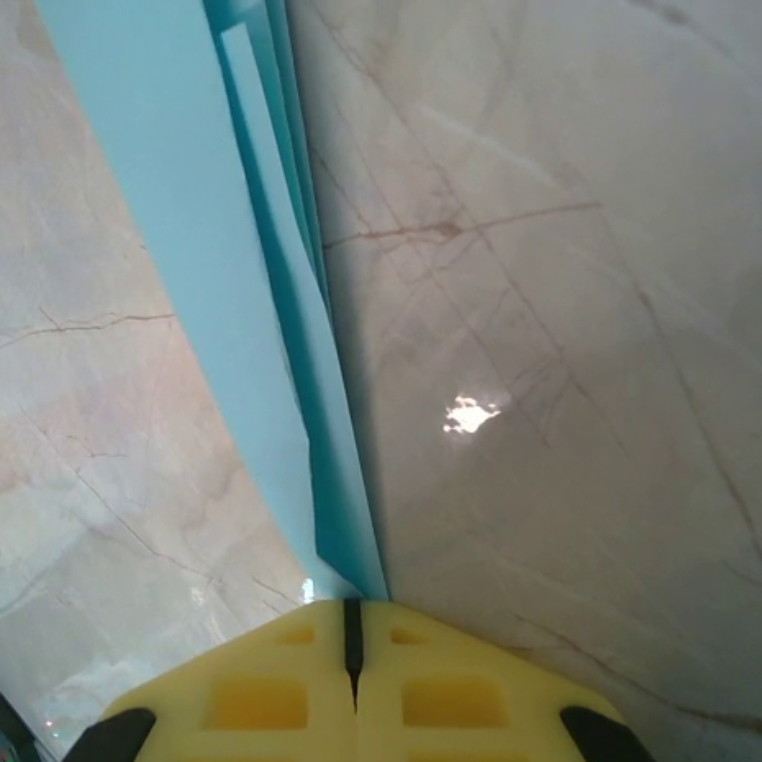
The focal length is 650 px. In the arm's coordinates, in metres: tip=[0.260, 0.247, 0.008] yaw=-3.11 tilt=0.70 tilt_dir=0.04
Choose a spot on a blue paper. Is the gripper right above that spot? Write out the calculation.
Blue paper: at (141, 64)
Where the gripper would land: (369, 626)
Error right in the picture ≈ -0.034 m
Error up in the picture ≈ 0.075 m
Picture right, in the arm's axes = (cos(yaw), sin(yaw)) = (cos(-3.11), sin(-3.11)) = (-1.000, -0.032)
Picture up, in the arm's axes = (-sin(yaw), cos(yaw)) = (0.032, -1.000)
Move = error right * picture right + error up * picture up = -0.034 * (-1.000, -0.032) + 0.075 * (0.032, -1.000) = (0.036, -0.074) m
New position = tip + move = (0.260, 0.247) + (0.036, -0.074) = (0.296, 0.173) m
Distance to move = sqrt(0.036^2 + (-0.074)^2) = 0.082 m
Lined up (within 0.02 m)? 0.082 >= 0.02, so no
